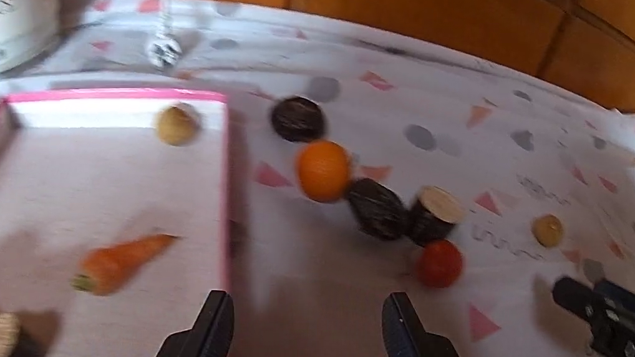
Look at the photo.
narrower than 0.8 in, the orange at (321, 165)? no
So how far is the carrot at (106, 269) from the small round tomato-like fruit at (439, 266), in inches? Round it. Roughly 7 in in a straight line.
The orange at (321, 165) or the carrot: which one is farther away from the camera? It's the orange.
